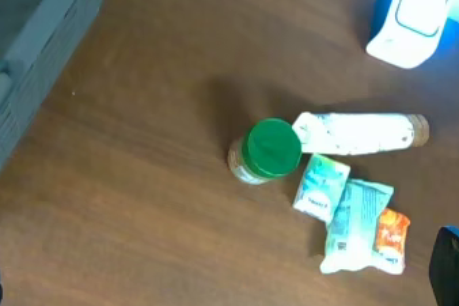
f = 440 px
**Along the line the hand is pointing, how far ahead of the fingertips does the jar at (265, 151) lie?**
35.4 centimetres

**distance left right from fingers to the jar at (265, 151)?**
5.3 centimetres to the right

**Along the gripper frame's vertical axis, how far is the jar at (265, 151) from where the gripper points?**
20.2 centimetres down

